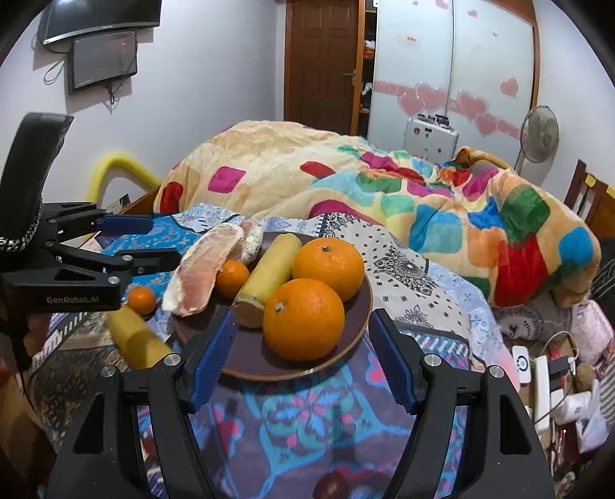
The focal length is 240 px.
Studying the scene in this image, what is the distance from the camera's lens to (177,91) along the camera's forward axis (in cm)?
112.5

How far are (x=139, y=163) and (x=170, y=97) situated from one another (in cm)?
49.0

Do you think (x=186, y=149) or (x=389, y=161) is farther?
(x=186, y=149)

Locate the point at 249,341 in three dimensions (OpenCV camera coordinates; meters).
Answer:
(-0.044, 0.075, 0.193)

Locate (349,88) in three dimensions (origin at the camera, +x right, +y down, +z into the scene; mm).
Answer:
(501, -1716, 1985)

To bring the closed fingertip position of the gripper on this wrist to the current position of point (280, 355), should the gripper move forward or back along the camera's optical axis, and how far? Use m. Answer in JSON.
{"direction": "forward", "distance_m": 0.037}

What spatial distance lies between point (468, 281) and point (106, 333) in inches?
22.08

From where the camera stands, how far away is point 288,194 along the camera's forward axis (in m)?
0.509

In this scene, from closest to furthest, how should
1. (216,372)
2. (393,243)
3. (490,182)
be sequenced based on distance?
(216,372) < (393,243) < (490,182)

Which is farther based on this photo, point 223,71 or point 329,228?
point 223,71

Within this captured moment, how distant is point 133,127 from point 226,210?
1113 millimetres

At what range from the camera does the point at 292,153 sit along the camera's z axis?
0.678 meters

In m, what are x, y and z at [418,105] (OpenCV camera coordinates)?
(0.918, -1.172, 1.425)

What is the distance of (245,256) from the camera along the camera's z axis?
0.832 feet

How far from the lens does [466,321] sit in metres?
0.222

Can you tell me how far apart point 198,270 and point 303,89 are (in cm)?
269.3

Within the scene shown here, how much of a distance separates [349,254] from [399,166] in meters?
0.757

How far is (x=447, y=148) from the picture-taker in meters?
1.229

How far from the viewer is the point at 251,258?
25.9 cm

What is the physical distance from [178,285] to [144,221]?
0.069 m

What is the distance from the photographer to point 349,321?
20.3 centimetres

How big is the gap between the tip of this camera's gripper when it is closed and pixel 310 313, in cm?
2.5

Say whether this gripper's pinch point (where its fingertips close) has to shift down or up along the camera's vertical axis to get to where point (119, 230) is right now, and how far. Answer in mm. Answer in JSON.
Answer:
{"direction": "up", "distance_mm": 58}

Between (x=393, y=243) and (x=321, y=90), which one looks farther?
(x=321, y=90)

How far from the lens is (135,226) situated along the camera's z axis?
180 millimetres

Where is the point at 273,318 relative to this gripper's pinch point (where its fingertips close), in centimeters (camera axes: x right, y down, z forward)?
(-2.0, 0.8, 3.5)

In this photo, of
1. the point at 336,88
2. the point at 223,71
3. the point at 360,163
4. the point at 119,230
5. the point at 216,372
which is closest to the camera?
the point at 216,372
